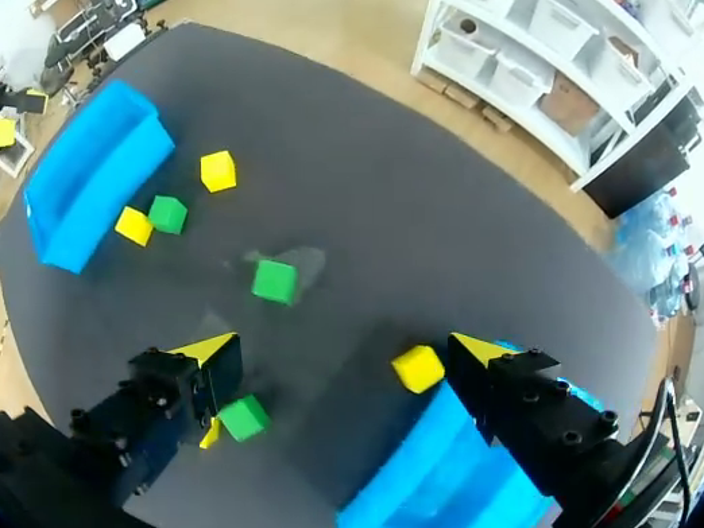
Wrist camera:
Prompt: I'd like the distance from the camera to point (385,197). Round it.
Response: 28 cm.

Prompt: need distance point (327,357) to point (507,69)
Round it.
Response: 136 cm.

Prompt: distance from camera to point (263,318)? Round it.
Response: 25 cm.

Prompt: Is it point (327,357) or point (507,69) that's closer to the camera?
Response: Point (327,357).

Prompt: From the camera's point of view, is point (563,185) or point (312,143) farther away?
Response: Point (563,185).

